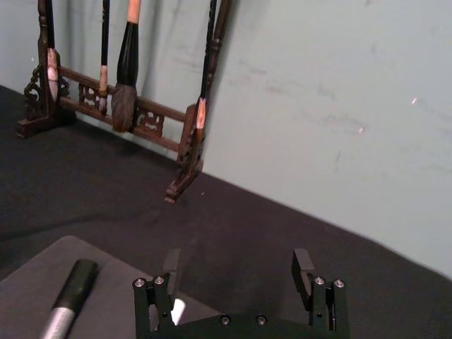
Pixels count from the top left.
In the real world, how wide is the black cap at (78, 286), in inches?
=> 0.8 inches, roughly.
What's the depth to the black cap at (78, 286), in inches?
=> Around 9.0 inches.
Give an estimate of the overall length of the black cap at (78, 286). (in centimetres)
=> It's about 4.2 centimetres long.
